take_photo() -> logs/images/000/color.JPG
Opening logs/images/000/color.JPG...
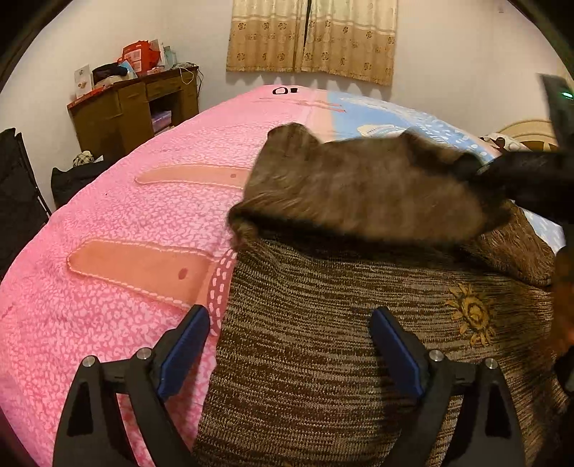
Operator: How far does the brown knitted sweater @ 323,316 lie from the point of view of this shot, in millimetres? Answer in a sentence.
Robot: Along the camera's viewing axis, the brown knitted sweater @ 323,316 is 113 millimeters out.
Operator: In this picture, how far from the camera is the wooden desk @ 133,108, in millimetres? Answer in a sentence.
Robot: The wooden desk @ 133,108 sits 939 millimeters from the camera.
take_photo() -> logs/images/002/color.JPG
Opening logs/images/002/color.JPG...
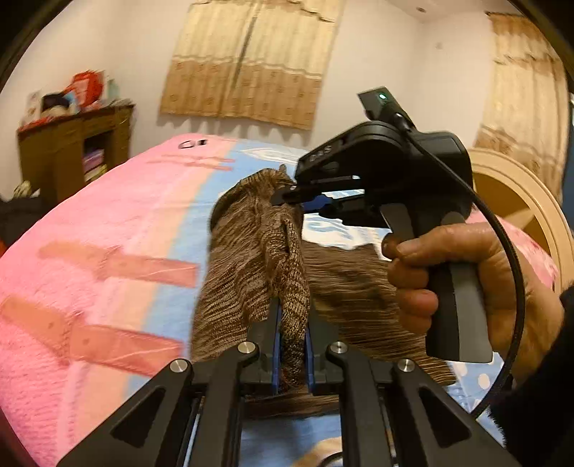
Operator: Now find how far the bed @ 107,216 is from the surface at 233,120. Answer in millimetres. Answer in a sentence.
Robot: From the surface at 233,120 to the bed @ 107,216 it is 1923 millimeters.
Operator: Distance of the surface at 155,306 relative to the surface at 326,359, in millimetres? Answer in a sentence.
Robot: The real-world distance between the surface at 326,359 and the surface at 155,306 is approximately 198 millimeters.
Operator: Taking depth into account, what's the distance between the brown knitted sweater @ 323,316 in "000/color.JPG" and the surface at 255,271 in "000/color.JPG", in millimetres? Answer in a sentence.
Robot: Measured in 3D, the distance from the brown knitted sweater @ 323,316 in "000/color.JPG" to the surface at 255,271 in "000/color.JPG" is 45 millimeters.
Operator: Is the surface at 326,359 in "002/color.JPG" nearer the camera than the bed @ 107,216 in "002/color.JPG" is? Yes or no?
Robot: Yes
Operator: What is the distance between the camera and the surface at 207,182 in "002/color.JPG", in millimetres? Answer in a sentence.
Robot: The surface at 207,182 in "002/color.JPG" has a depth from the camera of 491 millimeters.
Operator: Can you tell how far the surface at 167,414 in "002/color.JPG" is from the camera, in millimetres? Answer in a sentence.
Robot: The range from the camera to the surface at 167,414 in "002/color.JPG" is 42 millimeters.
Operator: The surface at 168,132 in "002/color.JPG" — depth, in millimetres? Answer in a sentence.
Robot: From where the picture was taken, the surface at 168,132 in "002/color.JPG" is about 1731 millimeters away.
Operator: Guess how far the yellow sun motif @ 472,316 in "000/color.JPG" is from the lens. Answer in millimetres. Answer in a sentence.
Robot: The estimated depth of the yellow sun motif @ 472,316 in "000/color.JPG" from the camera is 110 millimeters.
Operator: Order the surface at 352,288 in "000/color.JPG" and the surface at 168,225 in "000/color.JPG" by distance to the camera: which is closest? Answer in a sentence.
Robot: Of the surface at 352,288 in "000/color.JPG" and the surface at 168,225 in "000/color.JPG", the shallower in depth is the surface at 352,288 in "000/color.JPG".
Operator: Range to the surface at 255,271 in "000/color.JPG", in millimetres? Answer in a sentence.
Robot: The estimated depth of the surface at 255,271 in "000/color.JPG" from the camera is 123 millimeters.
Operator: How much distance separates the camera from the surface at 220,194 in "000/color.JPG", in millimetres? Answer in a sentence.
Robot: The photo places the surface at 220,194 in "000/color.JPG" at a depth of 180 millimeters.
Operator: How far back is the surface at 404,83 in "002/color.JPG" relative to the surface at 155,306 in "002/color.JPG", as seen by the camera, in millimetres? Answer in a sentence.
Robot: From the viewpoint, the surface at 404,83 in "002/color.JPG" is farther than the surface at 155,306 in "002/color.JPG" by approximately 1473 millimeters.
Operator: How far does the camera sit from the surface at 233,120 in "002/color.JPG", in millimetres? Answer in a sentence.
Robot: Measured from the camera, the surface at 233,120 in "002/color.JPG" is 1808 millimeters away.
